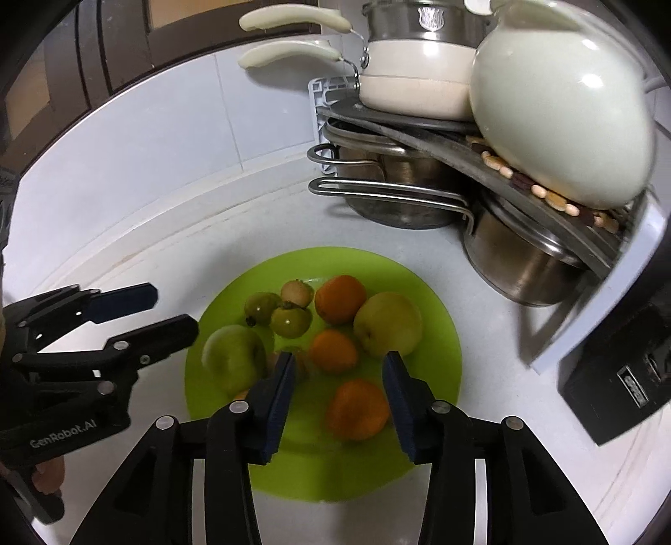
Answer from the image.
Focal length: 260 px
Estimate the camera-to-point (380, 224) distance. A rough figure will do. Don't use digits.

three hundred twelve millimetres

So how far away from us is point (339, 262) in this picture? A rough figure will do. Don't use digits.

two hundred fifty millimetres

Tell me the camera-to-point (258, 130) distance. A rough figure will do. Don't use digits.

three hundred twenty millimetres

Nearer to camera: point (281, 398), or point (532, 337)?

point (281, 398)

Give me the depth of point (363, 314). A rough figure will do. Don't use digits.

one hundred seventy-eight millimetres

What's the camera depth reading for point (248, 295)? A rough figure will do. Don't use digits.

two hundred thirty-four millimetres

